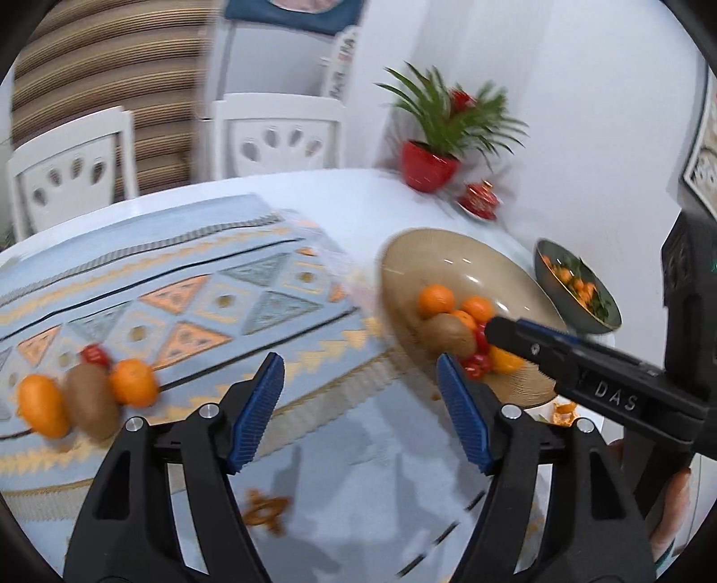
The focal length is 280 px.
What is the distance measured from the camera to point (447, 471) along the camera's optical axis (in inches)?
7.53

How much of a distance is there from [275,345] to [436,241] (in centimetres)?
25.6

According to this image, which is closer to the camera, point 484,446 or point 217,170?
point 484,446

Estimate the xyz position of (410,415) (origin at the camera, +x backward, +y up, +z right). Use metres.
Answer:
(-0.227, -0.115, 0.046)

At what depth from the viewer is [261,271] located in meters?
0.303

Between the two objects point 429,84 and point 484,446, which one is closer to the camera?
point 484,446

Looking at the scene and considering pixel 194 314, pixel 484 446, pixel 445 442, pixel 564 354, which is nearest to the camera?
pixel 484 446

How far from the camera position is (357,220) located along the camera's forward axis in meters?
0.474

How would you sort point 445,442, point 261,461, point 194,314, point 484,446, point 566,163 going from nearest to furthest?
point 484,446
point 261,461
point 445,442
point 194,314
point 566,163

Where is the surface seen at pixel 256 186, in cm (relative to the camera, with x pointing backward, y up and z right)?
(-48.2, 19.3, -19.5)

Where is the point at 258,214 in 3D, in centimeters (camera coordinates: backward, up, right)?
(-40.3, 11.4, -15.7)

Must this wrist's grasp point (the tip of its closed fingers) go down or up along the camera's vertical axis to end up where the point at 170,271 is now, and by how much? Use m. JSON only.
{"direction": "up", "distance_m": 0.053}

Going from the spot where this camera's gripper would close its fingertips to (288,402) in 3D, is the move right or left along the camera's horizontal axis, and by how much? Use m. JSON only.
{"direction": "left", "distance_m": 0.058}

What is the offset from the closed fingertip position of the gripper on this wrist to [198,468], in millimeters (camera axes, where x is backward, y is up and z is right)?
(83, -9, -39)

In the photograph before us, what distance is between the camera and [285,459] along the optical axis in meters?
0.175

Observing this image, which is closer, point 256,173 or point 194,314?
point 194,314

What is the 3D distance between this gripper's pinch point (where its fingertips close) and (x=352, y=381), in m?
0.121

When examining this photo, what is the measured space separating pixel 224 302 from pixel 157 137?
1.565 metres

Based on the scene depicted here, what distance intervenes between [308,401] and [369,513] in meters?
0.107

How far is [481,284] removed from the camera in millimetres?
387

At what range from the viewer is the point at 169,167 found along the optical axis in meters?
1.246

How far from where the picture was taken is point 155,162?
3.847ft

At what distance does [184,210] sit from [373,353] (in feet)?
1.187

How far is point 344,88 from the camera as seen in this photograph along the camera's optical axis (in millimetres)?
706

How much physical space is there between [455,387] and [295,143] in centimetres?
69.4

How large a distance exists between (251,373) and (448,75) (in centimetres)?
87.5

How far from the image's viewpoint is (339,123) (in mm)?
658
